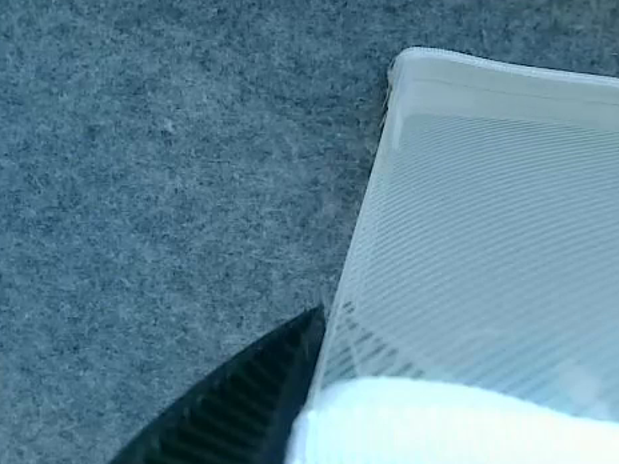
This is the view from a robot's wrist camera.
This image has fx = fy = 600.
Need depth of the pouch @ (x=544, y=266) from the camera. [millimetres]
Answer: 235 mm
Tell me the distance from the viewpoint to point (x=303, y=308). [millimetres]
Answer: 263 mm
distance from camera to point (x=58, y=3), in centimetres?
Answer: 26.2 cm
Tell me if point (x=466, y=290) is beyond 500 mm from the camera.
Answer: No
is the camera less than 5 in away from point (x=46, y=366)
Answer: No
